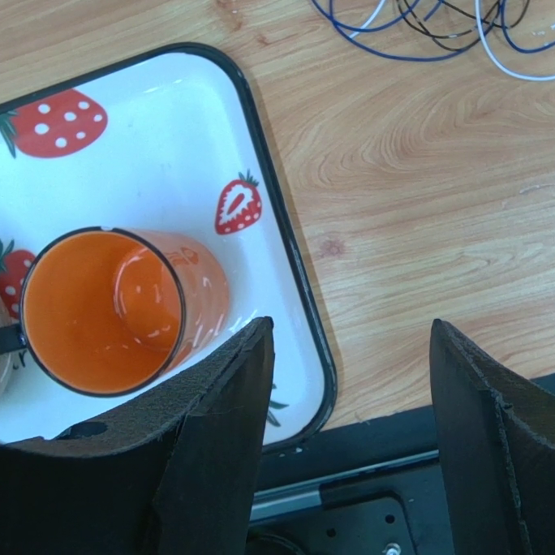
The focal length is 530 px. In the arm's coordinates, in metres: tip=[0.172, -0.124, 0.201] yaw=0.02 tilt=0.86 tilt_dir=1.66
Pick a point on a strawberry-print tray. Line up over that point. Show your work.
Strawberry-print tray: pixel (128, 150)
Where the gripper would land: (376, 290)
Gap right in the picture ≈ -0.165 m
Gap up in the picture ≈ 0.090 m
Picture right, in the arm's axes = (cos(yaw), sin(yaw)) = (cos(0.02), sin(0.02)) = (1.000, 0.020)
Picture up, in the arm's axes = (-sin(yaw), cos(yaw)) = (-0.020, 1.000)
Move = gap right × picture right + gap up × picture up = -0.165 × (1.000, 0.020) + 0.090 × (-0.020, 1.000) = (-0.167, 0.087) m
Target = tip + move = (0.172, -0.124) + (-0.167, 0.087) = (0.005, -0.037) m
Distance to move = √((-0.167)² + 0.087²) = 0.188 m
Lined up already (within 0.02 m)? 0.188 ≥ 0.02, so no
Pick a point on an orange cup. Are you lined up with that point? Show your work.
Orange cup: pixel (124, 294)
Where the gripper would land: (376, 290)
Gap right in the picture ≈ -0.165 m
Gap up in the picture ≈ -0.005 m
Picture right, in the arm's axes = (cos(yaw), sin(yaw)) = (cos(0.02), sin(0.02)) = (1.000, 0.020)
Picture up, in the arm's axes = (-sin(yaw), cos(yaw)) = (-0.020, 1.000)
Move = gap right × picture right + gap up × picture up = -0.165 × (1.000, 0.020) + (-0.005) × (-0.020, 1.000) = (-0.165, -0.008) m
Target = tip + move = (0.172, -0.124) + (-0.165, -0.008) = (0.007, -0.132) m
Distance to move = √((-0.165)² + (-0.008)²) = 0.165 m
Lined up (within 0.02 m)? 0.165 ≥ 0.02, so no
